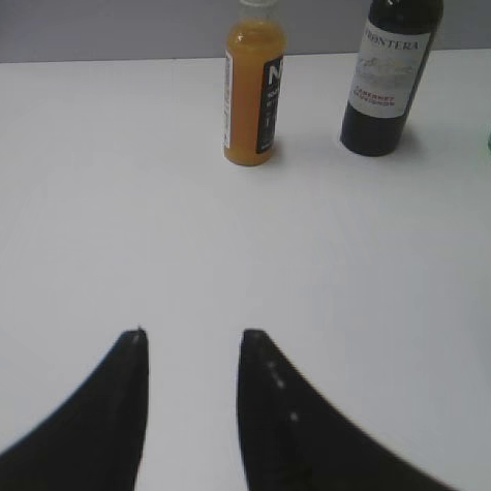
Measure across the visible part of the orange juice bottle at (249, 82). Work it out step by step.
Actual span ~ 4.9 cm
Opposite edges: (225, 81), (280, 84)
Span in the image = sqrt((280 - 225)**2 + (84 - 81)**2) = 55 px
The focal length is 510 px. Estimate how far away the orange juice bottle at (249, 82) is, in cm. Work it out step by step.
Depth = focal length * actual span / span in the image = 510 * 4.9 / 55 = 45.4 cm
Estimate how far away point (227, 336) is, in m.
0.371
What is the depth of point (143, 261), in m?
0.421
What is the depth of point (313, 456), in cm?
7.0
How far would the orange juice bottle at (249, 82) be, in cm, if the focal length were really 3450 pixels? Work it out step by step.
Depth = focal length * actual span / span in the image = 3450 * 4.9 / 55 = 307.4 cm
